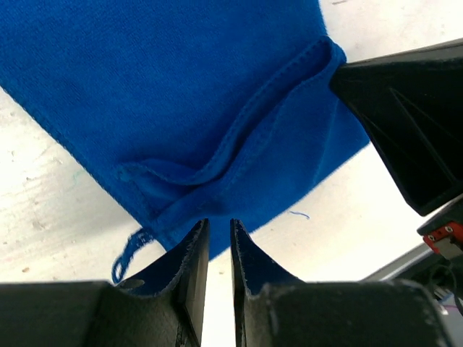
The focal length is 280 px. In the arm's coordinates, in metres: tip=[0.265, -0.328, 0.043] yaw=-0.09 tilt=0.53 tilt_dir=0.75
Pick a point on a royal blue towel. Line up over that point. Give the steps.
Royal blue towel: pixel (198, 108)
Spot straight below the gripper: (209, 203)
Offset right in the picture ≈ -0.002 m
Offset up in the picture ≈ 0.054 m
Picture right, in the arm's axes = (cos(yaw), sin(yaw)) = (cos(-0.09), sin(-0.09)) = (0.996, -0.090)
Picture up, in the arm's axes = (-sin(yaw), cos(yaw)) = (0.090, 0.996)
Move = offset right · picture right + offset up · picture up = -0.002 · (0.996, -0.090) + 0.054 · (0.090, 0.996) = (0.003, 0.054) m
Goal = tip + move = (0.265, -0.328) + (0.003, 0.054) = (0.268, -0.274) m
Distance to move = √(0.003² + 0.054²) = 0.054 m
Already lined up (within 0.02 m)? 0.054 ≥ 0.02, so no
